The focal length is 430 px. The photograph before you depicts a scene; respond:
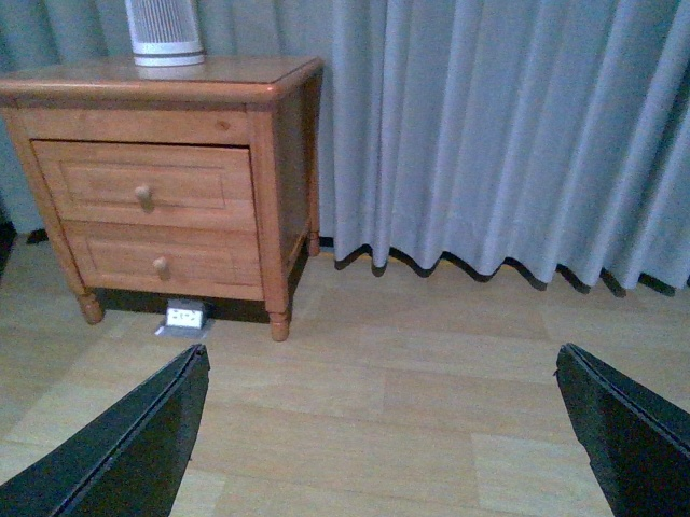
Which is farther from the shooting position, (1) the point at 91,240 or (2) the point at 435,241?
(2) the point at 435,241

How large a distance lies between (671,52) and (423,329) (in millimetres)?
669

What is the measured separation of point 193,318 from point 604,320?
0.908m

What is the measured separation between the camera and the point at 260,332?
92.8 cm

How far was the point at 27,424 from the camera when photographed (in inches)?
28.01

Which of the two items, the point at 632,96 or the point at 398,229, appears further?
the point at 398,229

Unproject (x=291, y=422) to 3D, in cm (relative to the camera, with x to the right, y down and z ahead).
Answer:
(-9.1, 27.1, 72.9)

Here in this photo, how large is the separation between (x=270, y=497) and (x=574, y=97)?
0.905 metres

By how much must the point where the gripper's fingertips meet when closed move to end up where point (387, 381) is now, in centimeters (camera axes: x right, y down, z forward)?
(7.2, 20.1, 71.2)

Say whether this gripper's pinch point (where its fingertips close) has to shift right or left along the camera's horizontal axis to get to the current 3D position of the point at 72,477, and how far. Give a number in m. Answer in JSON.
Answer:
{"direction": "left", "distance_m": 0.048}

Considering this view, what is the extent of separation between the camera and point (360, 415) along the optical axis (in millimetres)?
745

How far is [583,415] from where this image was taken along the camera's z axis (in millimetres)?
90

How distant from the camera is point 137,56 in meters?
0.774

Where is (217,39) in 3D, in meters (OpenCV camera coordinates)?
(-0.264, -0.463, 0.878)

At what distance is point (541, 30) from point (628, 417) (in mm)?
892

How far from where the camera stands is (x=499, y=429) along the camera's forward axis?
722 millimetres

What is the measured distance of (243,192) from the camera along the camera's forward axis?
71.3cm

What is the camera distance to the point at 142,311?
0.978 m

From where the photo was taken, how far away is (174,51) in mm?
766

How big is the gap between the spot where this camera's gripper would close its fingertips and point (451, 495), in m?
0.628

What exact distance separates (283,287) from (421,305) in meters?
0.379

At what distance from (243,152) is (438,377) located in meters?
0.542

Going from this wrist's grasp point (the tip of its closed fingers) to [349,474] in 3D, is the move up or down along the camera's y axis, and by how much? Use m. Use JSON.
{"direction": "down", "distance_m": 0.299}

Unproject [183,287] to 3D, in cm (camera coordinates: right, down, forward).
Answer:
(-30.7, 4.4, 81.3)
